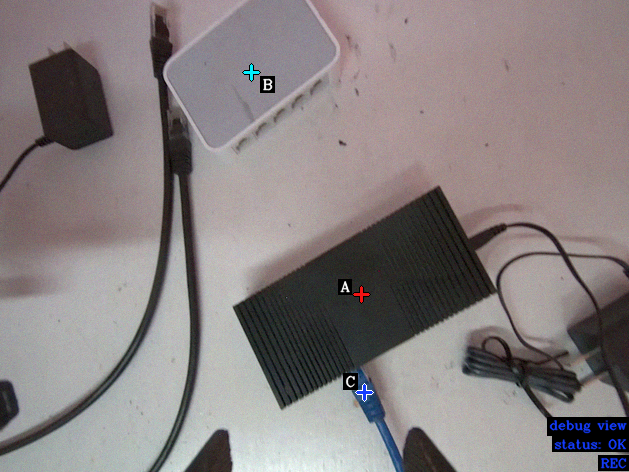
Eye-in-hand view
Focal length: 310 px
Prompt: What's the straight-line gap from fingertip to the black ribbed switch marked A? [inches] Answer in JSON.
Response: {"estimate_in": 4.0}

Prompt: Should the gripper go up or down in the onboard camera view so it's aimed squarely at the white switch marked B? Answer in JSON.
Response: {"estimate": "up"}

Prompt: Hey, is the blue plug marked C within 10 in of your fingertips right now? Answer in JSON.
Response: {"estimate": true}

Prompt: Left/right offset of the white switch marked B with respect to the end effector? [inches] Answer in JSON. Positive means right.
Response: {"right_in": -1.4}

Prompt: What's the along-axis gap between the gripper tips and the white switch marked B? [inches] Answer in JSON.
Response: {"estimate_in": 6.7}

